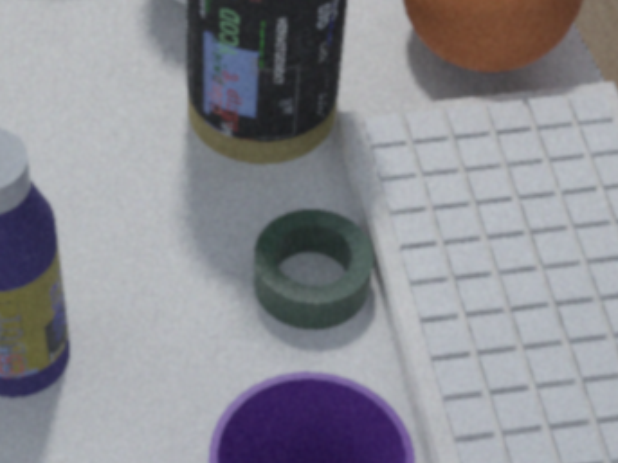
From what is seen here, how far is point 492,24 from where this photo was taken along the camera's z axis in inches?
27.81

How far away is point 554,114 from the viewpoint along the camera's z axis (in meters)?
0.720

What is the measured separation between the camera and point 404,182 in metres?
0.690

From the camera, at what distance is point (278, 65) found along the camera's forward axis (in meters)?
0.666

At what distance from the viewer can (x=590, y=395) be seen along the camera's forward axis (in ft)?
2.053

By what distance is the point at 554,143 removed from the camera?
2.325 ft

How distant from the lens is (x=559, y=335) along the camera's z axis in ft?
2.110
